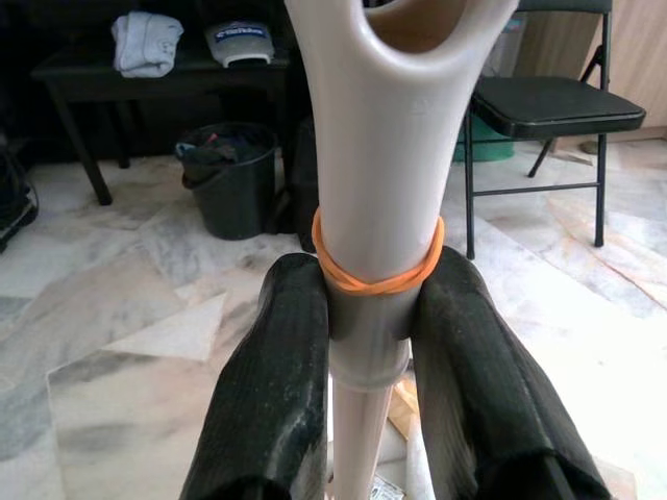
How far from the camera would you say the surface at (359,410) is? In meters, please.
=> Depth: 0.118 meters.
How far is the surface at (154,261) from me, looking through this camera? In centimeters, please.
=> The depth is 121.8 centimeters.
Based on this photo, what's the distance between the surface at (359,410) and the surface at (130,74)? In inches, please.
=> It's about 51.2 inches.
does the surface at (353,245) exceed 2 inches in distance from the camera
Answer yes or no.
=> Yes.
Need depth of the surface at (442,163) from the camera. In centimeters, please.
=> Around 6.7 centimeters.
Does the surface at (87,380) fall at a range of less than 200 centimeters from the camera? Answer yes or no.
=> Yes.
